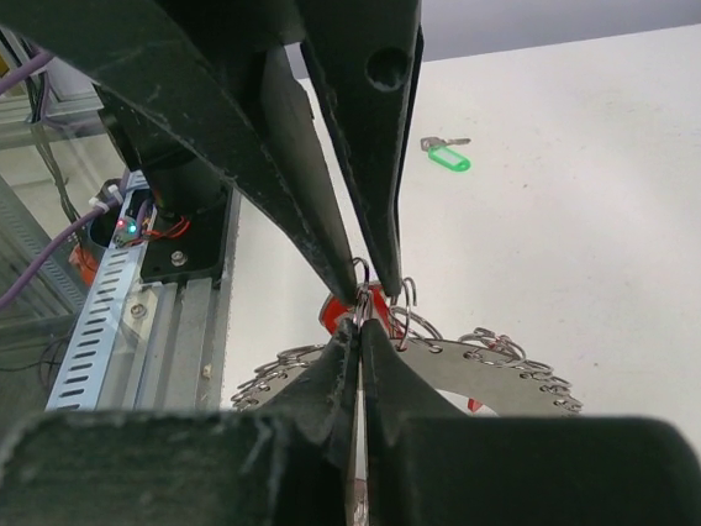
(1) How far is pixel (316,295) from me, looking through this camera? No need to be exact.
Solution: 0.38 m
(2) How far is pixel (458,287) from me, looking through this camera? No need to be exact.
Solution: 0.37 m
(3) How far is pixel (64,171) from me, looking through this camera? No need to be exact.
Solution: 0.70 m
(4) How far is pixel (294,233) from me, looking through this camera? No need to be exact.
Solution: 0.12 m
